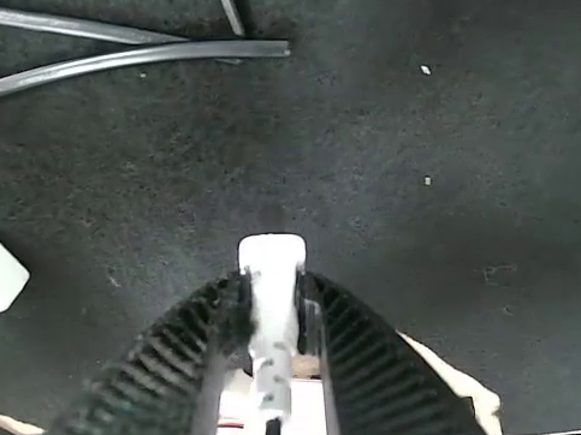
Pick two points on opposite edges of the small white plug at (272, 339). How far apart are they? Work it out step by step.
Actual size ≈ 4.3 cm
Edge pixels: (272, 234), (272, 418)
Size in the image = 418 - 234 = 184 px
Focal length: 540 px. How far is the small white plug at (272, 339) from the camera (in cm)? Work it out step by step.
Depth = focal length × actual size / size in the image = 540 × 4.3 / 184 = 12.6 cm
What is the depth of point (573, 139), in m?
0.17
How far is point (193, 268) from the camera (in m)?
0.21
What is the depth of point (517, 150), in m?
0.17
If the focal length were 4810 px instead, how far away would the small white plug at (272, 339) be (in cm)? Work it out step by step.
Depth = focal length × actual size / size in the image = 4810 × 4.3 / 184 = 112.4 cm
